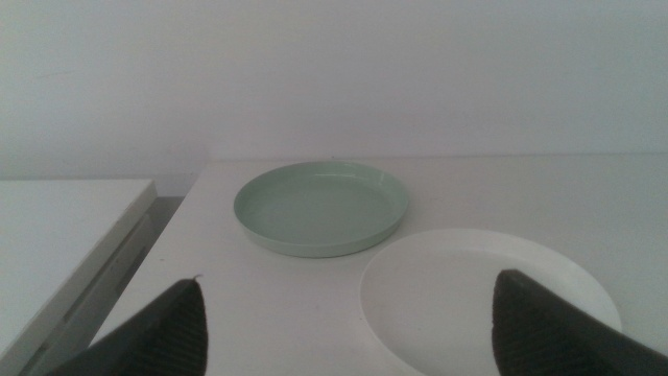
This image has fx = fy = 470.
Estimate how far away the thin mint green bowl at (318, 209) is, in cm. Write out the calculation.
True span ≈ 18.7 cm
Edge pixels: (234, 209), (405, 209)
Apparent span = 405 - 234 = 171 px
Depth = focal length * true span / apparent span = 470 * 18.7 / 171 = 51.4 cm
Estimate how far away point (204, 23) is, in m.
0.575
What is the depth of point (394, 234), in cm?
48.7
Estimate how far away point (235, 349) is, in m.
0.352
